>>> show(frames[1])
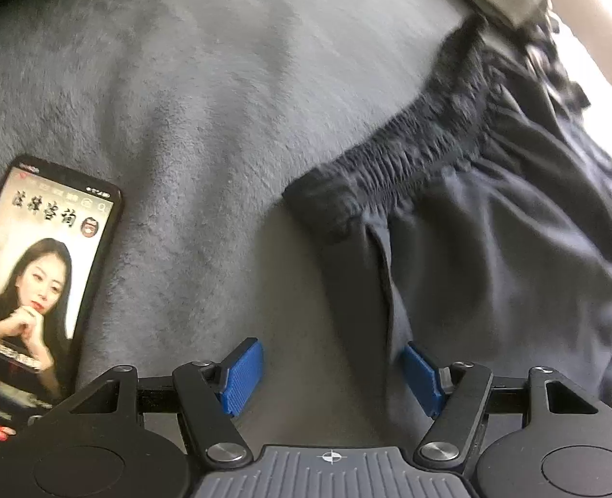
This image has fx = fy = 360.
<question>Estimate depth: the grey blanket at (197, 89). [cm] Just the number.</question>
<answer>19.5</answer>
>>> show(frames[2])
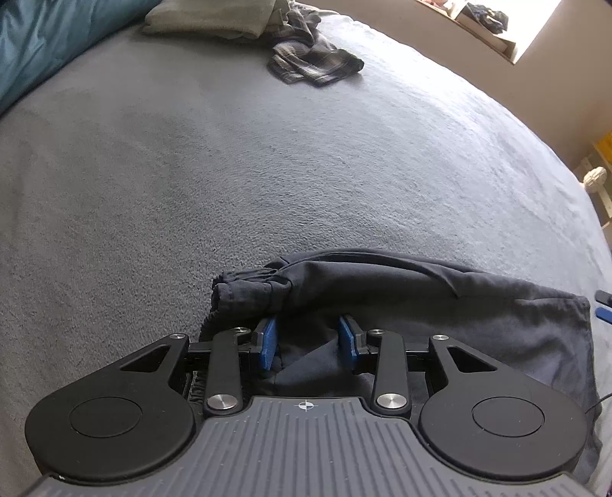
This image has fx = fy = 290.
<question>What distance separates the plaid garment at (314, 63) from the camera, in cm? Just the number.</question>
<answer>30.3</answer>
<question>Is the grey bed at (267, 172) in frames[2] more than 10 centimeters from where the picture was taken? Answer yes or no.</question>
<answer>Yes</answer>
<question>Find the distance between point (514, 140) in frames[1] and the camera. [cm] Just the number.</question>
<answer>23.7</answer>
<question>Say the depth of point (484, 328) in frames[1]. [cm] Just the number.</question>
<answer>16.6</answer>
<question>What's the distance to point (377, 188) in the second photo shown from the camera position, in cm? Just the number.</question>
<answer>23.0</answer>
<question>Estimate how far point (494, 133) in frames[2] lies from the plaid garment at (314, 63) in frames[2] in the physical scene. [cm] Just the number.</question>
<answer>36.9</answer>
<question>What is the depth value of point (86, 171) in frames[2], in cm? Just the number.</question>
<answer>15.7</answer>
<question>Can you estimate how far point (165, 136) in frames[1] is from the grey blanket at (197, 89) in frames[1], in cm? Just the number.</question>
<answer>3.8</answer>
